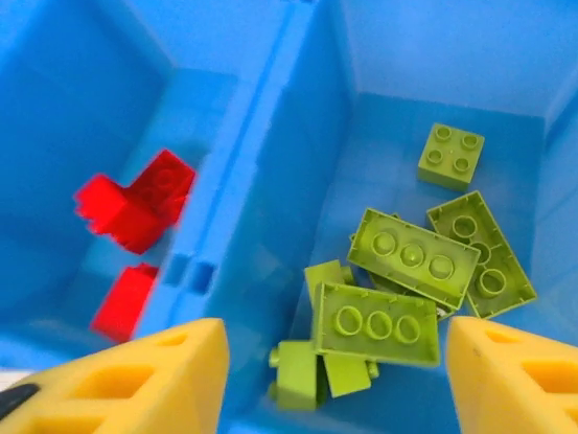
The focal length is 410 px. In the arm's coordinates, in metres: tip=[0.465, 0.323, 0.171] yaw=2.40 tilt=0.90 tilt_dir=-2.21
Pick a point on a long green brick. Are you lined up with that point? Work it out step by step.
Long green brick: at (366, 323)
Spot straight below the gripper: (366, 358)
Offset right in the image ≈ 0.001 m
Offset up in the image ≈ 0.016 m
Image right, in the arm's axes = (cos(yaw), sin(yaw)) = (cos(2.40), sin(2.40)) = (-0.737, 0.675)
Image up, in the arm's axes = (-sin(yaw), cos(yaw)) = (-0.675, -0.737)
Move = offset right × image right + offset up × image up = 0.001 × (-0.737, 0.675) + 0.016 × (-0.675, -0.737) = (-0.012, -0.011) m
New position = tip + move = (0.465, 0.323) + (-0.012, -0.011) = (0.453, 0.312) m
Distance to move = √((-0.012)² + (-0.011)²) = 0.016 m
Lined up (within 0.02 m)? 0.016 < 0.02, so yes
